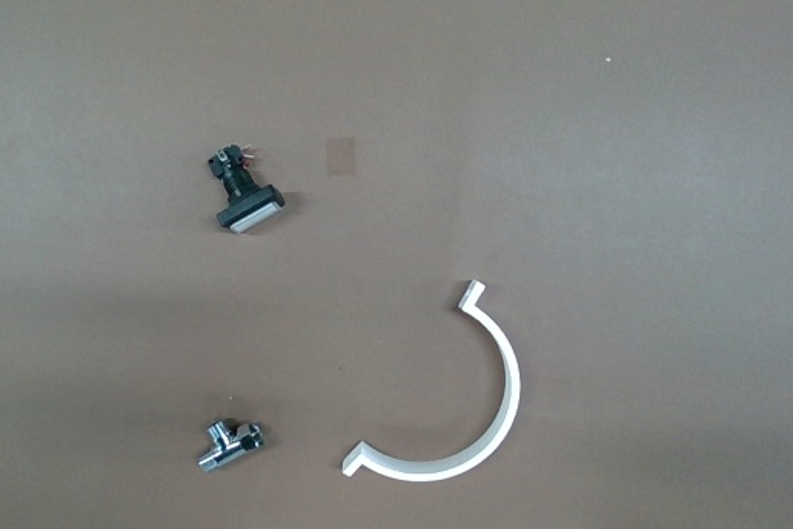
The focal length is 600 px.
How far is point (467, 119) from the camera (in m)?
0.466
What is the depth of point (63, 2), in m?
0.478
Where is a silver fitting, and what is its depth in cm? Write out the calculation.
Position in the image: (231, 445)
Opposite edges: (217, 420), (236, 459)
Size in the image = √((236 - 217)² + (459 - 420)²) = 43 px
Physical size ≈ 3.7 cm
Depth = focal length · physical size / size in the image = 600 · 3.7 / 43 = 51.6 cm
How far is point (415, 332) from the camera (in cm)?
49.9
